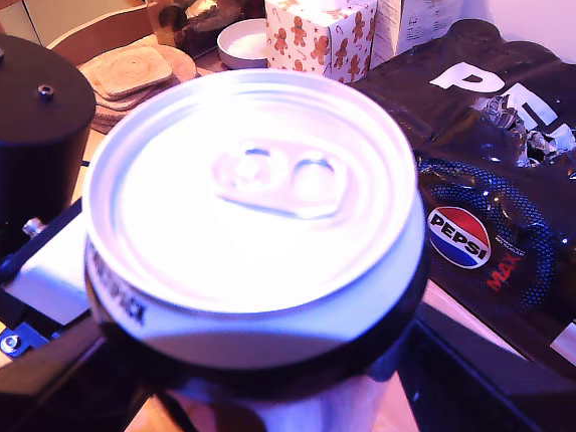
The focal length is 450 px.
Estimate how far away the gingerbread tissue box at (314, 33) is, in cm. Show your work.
Actual span ~ 14.4 cm
Endpoints: (266, 28), (372, 39)
Apparent span = sqrt((372 - 266)**2 + (39 - 28)**2) = 107 px
Depth = focal length * actual span / apparent span = 450 * 14.4 / 107 = 60.6 cm
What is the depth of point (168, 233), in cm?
8.1
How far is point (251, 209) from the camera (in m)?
0.08
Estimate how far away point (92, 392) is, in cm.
9.4
